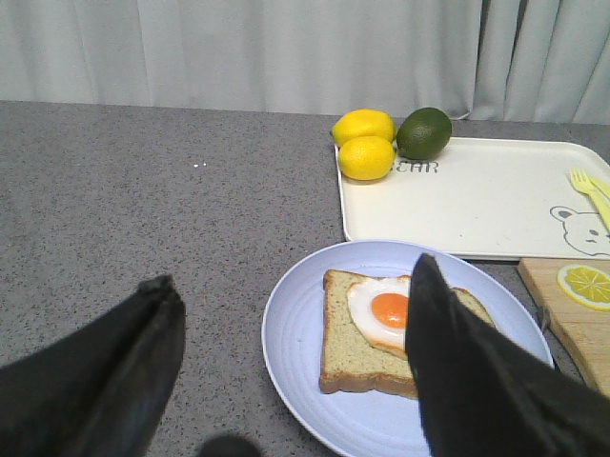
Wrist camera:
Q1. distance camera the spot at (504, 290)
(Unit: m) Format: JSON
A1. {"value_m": 0.42}

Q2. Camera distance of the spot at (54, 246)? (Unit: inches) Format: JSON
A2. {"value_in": 19}

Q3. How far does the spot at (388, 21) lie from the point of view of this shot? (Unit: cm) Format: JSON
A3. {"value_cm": 69}

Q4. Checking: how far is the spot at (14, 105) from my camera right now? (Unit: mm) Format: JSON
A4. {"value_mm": 748}

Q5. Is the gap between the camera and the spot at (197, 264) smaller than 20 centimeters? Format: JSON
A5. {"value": false}

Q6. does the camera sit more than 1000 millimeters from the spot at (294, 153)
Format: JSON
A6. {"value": false}

